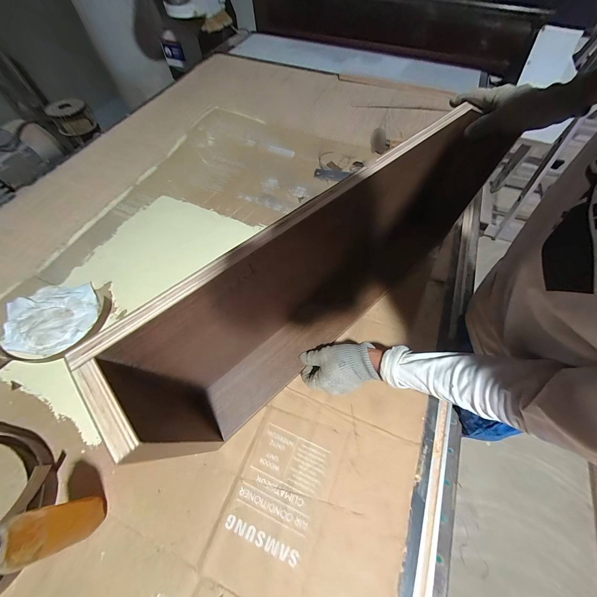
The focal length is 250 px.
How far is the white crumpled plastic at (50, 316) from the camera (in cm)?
54.4
